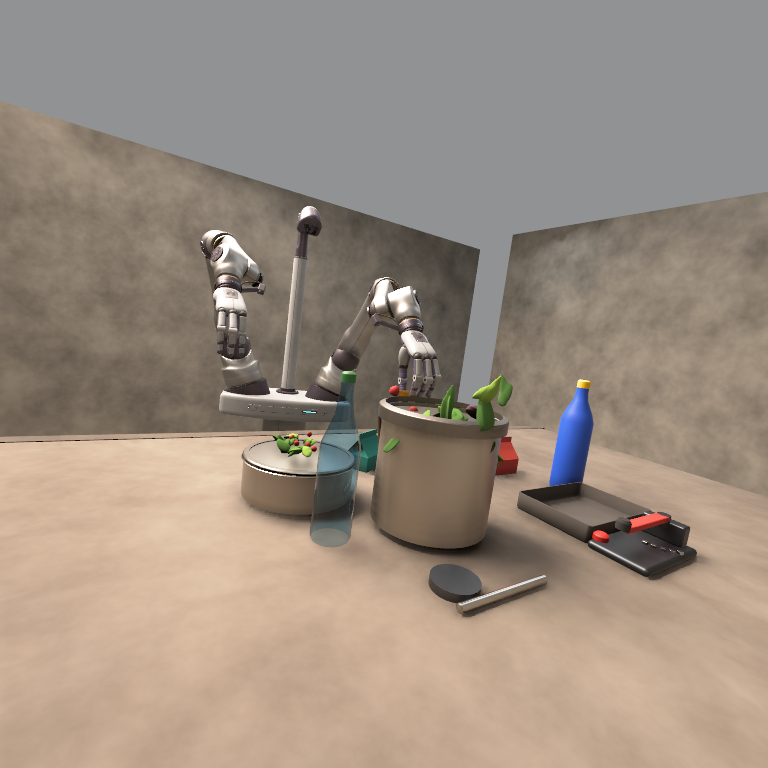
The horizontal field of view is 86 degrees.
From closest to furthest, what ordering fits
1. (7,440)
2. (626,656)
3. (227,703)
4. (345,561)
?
1. (227,703)
2. (626,656)
3. (345,561)
4. (7,440)

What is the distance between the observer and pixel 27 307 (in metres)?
2.235

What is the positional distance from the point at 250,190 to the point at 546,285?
215.1cm

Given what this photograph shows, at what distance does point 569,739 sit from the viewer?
1.130 feet

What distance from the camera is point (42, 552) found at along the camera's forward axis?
50.2 centimetres

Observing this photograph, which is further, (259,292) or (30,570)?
(259,292)

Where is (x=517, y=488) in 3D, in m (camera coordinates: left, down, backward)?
(-0.311, 0.244, -0.960)

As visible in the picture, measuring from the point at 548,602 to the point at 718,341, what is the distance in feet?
7.319

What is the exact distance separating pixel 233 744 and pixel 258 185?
9.877 ft

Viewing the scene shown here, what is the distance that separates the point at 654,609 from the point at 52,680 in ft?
2.189

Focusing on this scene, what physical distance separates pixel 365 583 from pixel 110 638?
27.1 centimetres

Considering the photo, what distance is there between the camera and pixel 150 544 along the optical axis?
54.7 cm

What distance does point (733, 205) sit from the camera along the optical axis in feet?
6.819

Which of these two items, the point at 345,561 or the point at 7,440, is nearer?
the point at 345,561

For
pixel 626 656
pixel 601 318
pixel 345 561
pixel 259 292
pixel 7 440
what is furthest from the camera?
pixel 601 318

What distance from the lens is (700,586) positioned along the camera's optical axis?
0.621 meters

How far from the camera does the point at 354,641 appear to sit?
0.423 metres

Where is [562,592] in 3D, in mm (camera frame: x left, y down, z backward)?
(-242, 283, -559)

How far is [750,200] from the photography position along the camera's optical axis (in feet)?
6.636

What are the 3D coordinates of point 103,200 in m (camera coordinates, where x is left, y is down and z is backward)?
(1.589, -1.039, -2.332)

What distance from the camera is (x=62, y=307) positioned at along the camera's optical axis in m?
2.314

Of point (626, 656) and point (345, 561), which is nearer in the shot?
point (626, 656)

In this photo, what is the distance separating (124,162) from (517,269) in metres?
2.684
